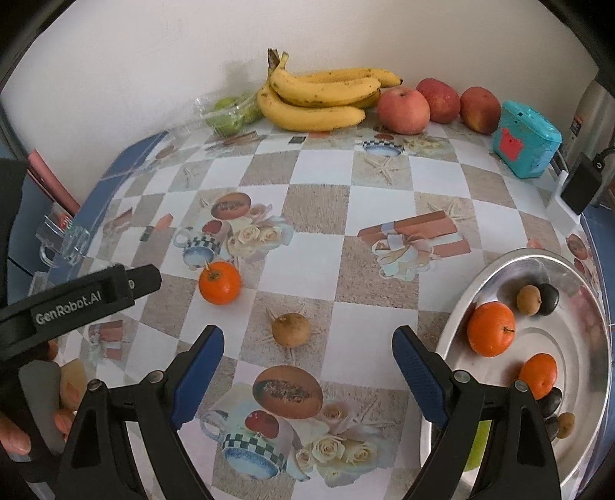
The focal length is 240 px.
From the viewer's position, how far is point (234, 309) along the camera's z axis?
0.635 feet

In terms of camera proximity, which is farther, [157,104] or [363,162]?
[157,104]

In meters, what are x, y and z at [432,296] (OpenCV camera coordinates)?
(0.100, 0.025, 0.165)

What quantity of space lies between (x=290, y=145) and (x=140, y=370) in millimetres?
320

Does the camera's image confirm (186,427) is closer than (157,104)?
Yes

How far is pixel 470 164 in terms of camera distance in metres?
0.220

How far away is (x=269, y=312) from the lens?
18.6cm

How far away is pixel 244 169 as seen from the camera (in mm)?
279

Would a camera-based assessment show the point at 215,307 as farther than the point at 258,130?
No

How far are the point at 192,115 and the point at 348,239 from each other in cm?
43.1

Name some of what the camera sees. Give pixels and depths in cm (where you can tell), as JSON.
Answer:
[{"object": "orange", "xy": [220, 282], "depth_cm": 17.6}, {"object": "teal box", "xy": [524, 139]}, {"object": "black adapter", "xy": [580, 189]}, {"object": "small brown fruit", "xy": [290, 329], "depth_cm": 15.4}, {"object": "steel bowl", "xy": [480, 284], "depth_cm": 13.0}]

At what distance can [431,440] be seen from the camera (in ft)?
0.309

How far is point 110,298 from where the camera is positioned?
7.8 centimetres

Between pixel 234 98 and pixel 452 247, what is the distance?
45.3 cm

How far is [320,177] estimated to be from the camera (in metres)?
0.244

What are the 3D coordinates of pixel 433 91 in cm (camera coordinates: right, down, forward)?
(18.3, -25.0, 23.4)

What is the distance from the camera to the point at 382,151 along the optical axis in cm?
24.9

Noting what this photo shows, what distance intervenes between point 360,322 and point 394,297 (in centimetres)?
3.3
